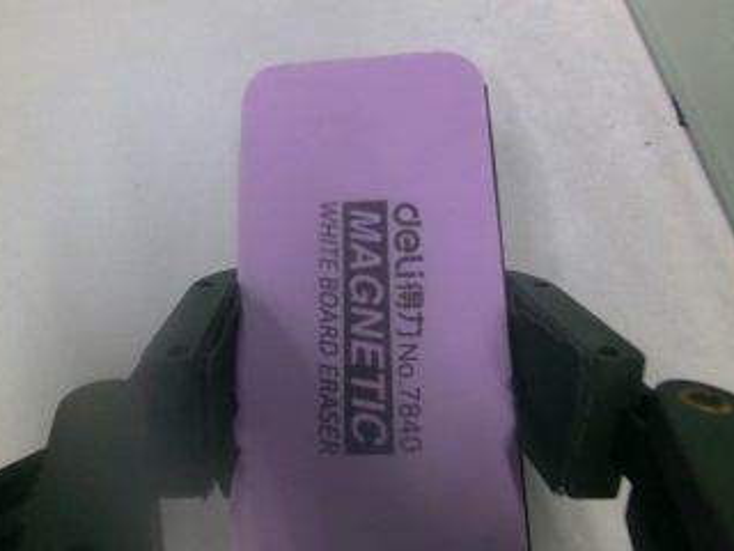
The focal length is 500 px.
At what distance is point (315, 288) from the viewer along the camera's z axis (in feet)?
0.265

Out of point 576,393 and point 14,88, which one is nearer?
point 576,393

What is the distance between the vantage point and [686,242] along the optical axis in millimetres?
124

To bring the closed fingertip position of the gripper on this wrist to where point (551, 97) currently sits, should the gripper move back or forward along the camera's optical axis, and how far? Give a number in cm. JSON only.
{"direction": "forward", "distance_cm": 2.1}

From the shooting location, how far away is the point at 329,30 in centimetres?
14.0

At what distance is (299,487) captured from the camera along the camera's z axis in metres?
0.075

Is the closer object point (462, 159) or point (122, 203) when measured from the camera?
point (462, 159)

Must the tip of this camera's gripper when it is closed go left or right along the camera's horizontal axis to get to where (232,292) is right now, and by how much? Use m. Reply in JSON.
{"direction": "left", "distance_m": 0.021}

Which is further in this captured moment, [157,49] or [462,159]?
[157,49]

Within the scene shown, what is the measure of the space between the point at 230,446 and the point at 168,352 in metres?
0.020

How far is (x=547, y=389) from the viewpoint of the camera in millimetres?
77

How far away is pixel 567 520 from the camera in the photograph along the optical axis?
102mm

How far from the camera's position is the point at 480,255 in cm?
8.1

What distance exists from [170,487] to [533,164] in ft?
0.358

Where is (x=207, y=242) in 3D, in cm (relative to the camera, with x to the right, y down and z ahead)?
(-4.1, -0.9, 12.6)

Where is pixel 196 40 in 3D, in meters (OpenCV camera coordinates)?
(-0.050, -0.069, 0.141)

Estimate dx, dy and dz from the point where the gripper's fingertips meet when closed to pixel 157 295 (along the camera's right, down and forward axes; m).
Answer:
(-0.052, -0.001, 0.010)

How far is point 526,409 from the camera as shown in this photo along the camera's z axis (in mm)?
83

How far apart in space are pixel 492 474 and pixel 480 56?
10.9 centimetres

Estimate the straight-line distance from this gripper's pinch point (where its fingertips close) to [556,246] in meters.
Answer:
0.050

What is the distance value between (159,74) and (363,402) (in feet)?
0.379

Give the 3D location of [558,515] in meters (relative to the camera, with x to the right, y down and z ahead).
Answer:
(0.037, 0.046, 0.100)

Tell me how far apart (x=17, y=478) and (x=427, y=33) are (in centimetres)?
13.7

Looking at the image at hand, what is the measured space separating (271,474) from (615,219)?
0.100 meters

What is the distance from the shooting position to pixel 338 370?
0.078 metres
